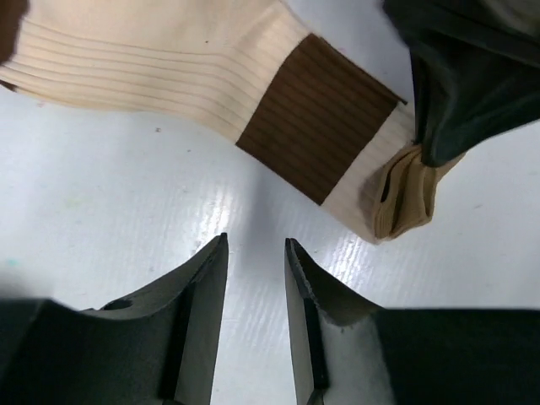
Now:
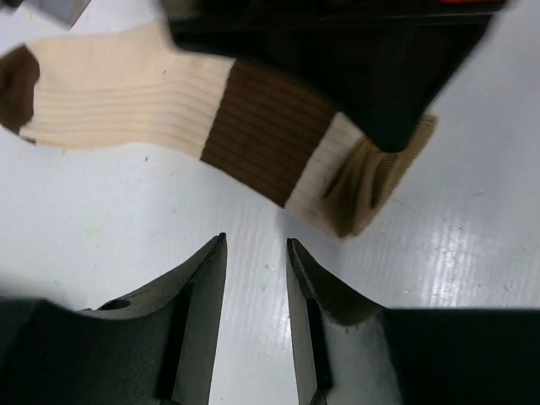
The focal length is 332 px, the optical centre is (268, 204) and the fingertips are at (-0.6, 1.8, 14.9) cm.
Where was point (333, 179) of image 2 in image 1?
[384, 184]
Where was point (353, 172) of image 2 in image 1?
[396, 180]
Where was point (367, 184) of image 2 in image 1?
[419, 193]
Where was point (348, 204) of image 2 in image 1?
[392, 210]
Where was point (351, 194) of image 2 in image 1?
[394, 200]
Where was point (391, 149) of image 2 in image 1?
[432, 165]
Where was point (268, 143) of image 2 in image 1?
[314, 138]
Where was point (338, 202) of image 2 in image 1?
[388, 207]
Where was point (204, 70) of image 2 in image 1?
[257, 50]
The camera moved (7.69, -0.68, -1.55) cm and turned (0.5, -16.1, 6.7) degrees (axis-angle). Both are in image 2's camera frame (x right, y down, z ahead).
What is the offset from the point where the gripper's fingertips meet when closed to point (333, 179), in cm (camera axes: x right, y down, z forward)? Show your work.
In image 1: (384, 184)
Lens distortion: small
Corrected for the turn = (384, 184) rotated by (-0.5, 16.1, -6.7) degrees = (499, 163)
Parallax in x = 499 - 333 = 166 px
Pixels from centre = 499 - 268 = 231 px
Depth = (focal length * move right - pixels from centre * move ahead) / parallax = (332 * 7.69 - 231 * (-1.55)) / 166 = (2553.08 - (-358.05)) / 166 = 2911.13 / 166 = 17.5 cm
Right of the camera = (x - centre x) * depth / focal length = (333 - 268) * 17.5 / 332 = 3.4 cm
Down from the camera = (y - centre y) * depth / focal length = (179 - 204) * 17.5 / 332 = -1.3 cm
Offset = (right, down, depth) - fingertips = (3.4, -1.3, 17.5) - (-0.6, 1.8, 14.9) = (4.0, -3.1, 2.6) cm
Is that point where the fingertips would close? no
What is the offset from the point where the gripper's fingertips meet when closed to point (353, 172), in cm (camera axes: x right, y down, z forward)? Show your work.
In image 1: (396, 180)
Lens distortion: small
Corrected for the turn = (396, 180) rotated by (-0.5, 16.1, -6.7) degrees = (515, 156)
Parallax in x = 515 - 353 = 162 px
Pixels from centre = 515 - 268 = 247 px
Depth = (focal length * move right - pixels from centre * move ahead) / parallax = (332 * 7.69 - 247 * (-1.55)) / 162 = (2553.08 - (-382.85)) / 162 = 2935.93 / 162 = 18.1 cm
Right of the camera = (x - centre x) * depth / focal length = (353 - 268) * 18.1 / 332 = 4.6 cm
Down from the camera = (y - centre y) * depth / focal length = (172 - 204) * 18.1 / 332 = -1.7 cm
Offset = (right, down, depth) - fingertips = (4.6, -1.7, 18.1) - (-0.6, 1.8, 14.9) = (5.2, -3.5, 3.2) cm
Is that point where the fingertips would close? no
